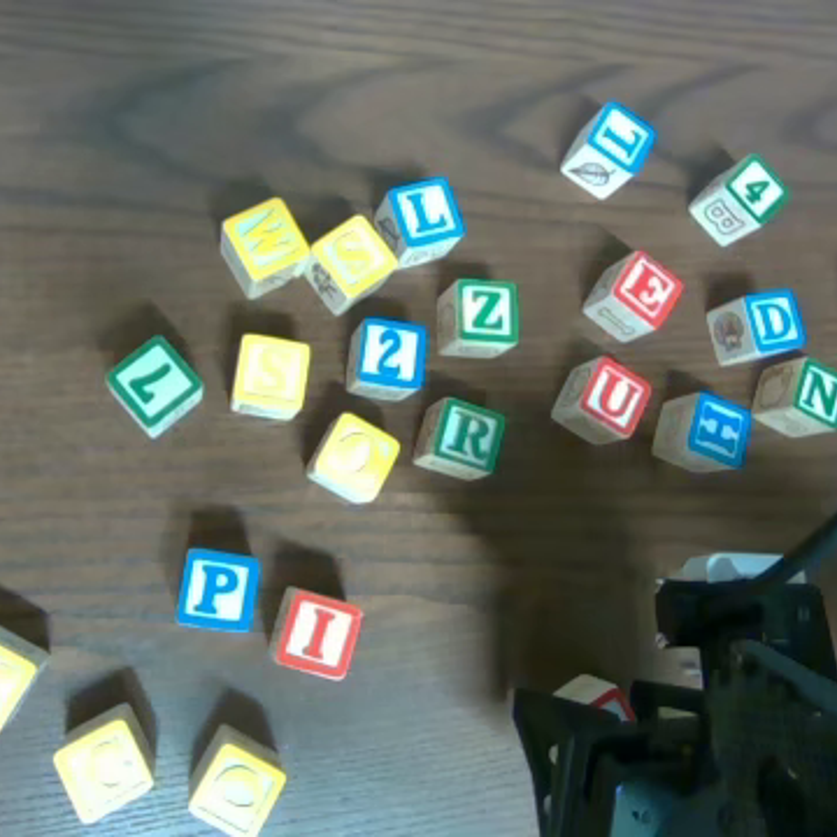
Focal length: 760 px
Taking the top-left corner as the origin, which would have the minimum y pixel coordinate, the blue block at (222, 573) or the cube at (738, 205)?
the cube
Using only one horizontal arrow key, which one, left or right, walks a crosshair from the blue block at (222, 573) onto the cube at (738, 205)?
right
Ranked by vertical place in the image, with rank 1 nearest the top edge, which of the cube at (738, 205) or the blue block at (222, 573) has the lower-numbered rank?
the cube
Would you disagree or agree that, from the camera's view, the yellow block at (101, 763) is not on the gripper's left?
disagree
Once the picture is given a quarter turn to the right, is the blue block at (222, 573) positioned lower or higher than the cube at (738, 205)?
higher
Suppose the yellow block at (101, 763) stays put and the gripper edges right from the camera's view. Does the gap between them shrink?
no
